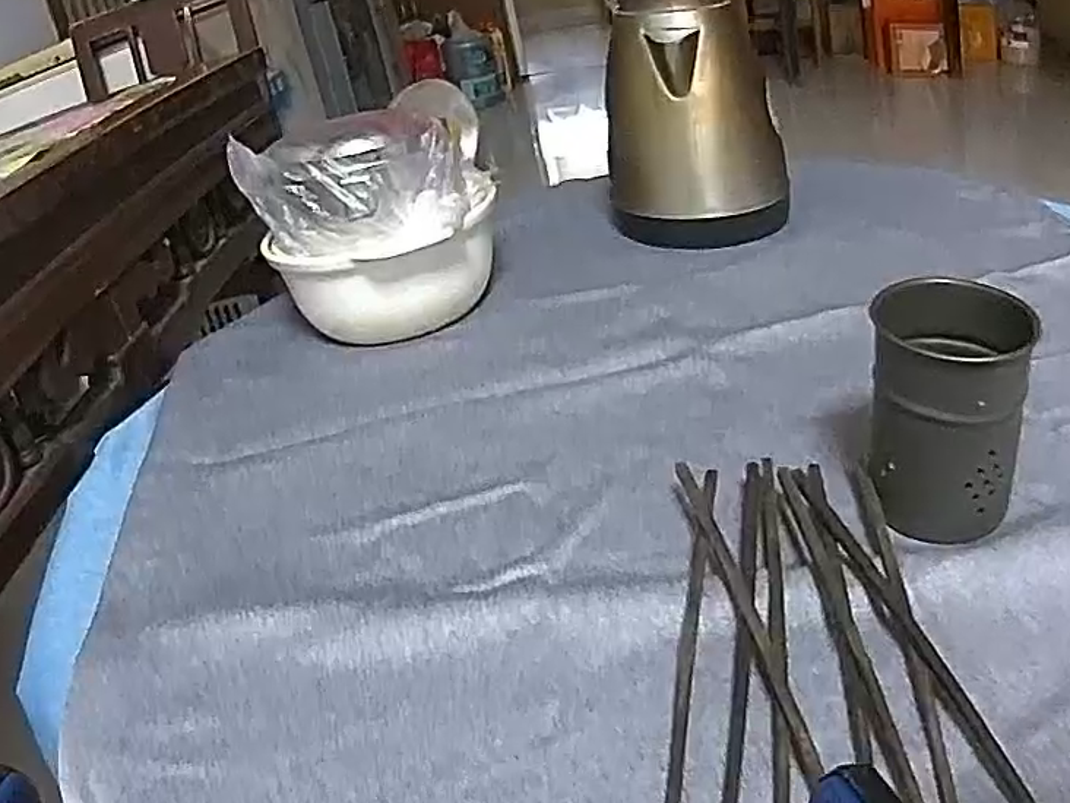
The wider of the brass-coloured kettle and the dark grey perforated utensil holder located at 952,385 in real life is the brass-coloured kettle.
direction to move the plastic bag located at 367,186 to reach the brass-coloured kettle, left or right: right
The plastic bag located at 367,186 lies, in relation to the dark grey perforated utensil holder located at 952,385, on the left side of it in the image.
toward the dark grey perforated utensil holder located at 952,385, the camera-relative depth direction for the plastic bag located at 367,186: closer
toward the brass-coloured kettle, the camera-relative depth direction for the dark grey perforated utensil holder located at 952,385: farther
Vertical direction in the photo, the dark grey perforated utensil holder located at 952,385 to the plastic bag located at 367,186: up.
